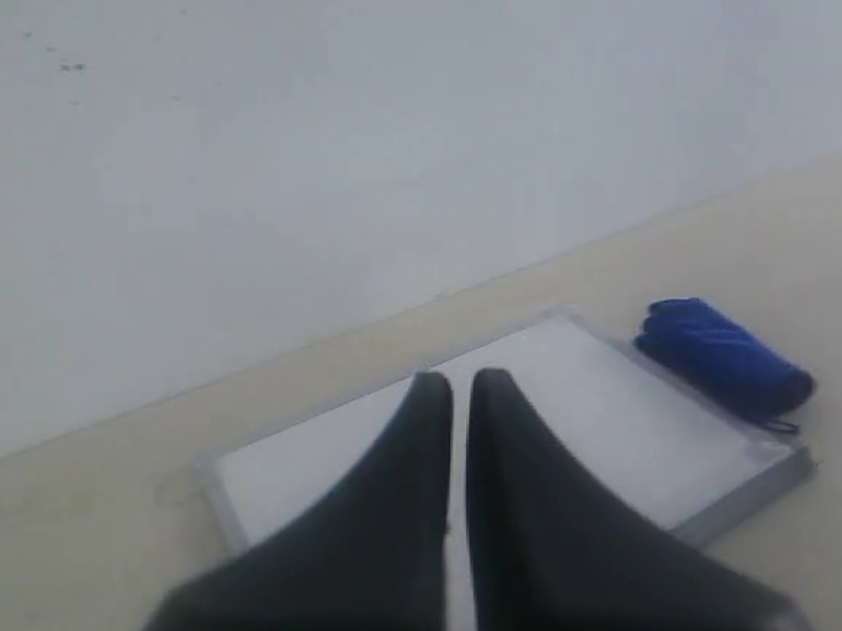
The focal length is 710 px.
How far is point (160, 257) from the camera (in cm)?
65.3
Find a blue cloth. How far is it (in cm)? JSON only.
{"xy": [724, 357], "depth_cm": 63.9}
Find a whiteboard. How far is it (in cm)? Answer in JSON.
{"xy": [612, 430], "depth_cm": 61.0}
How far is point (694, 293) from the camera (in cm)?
79.2
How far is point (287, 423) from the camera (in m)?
0.661
